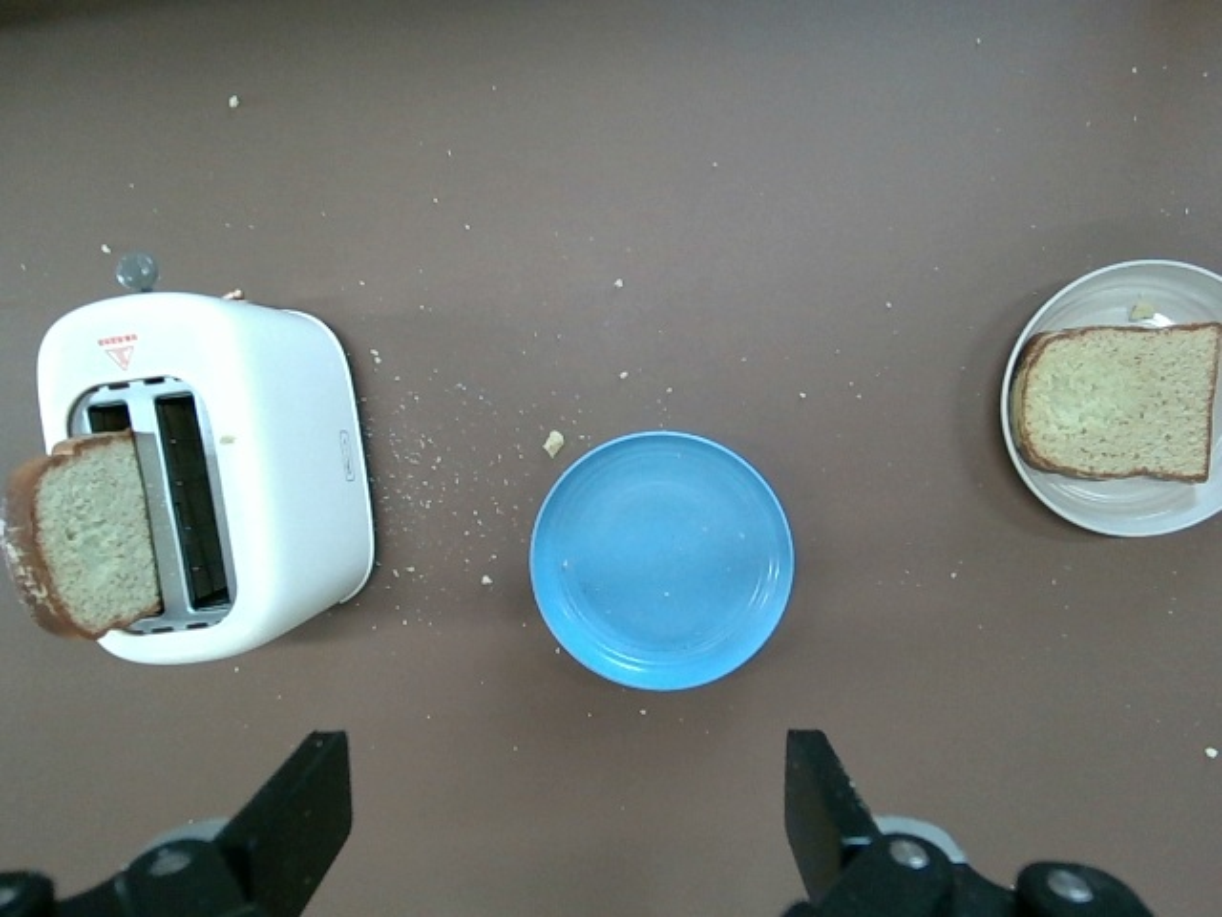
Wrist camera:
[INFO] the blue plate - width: 196 mm
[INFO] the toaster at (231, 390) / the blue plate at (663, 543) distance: 314 mm
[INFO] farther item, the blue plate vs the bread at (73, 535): The blue plate
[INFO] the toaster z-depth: 423 mm
